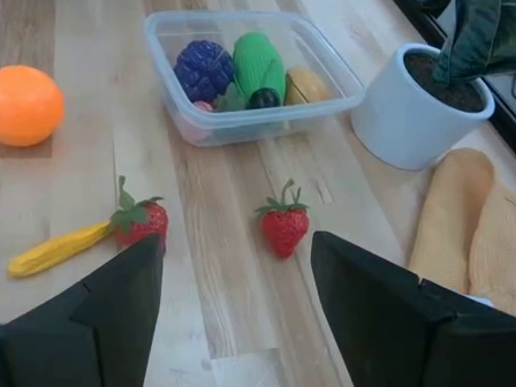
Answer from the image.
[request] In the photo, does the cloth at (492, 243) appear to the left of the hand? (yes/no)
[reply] no
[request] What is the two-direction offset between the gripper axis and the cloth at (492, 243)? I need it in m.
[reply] 0.226 m to the right and 0.099 m down
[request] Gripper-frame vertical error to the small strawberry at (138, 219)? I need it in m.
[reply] 0.043 m down
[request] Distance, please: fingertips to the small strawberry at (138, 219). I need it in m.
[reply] about 0.123 m
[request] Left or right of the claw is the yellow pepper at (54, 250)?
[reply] left
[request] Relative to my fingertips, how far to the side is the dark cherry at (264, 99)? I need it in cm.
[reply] 3.6 cm to the right
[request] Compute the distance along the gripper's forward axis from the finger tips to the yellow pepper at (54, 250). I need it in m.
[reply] about 0.095 m
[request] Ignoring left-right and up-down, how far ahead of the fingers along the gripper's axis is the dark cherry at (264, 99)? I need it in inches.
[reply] about 7.8 in
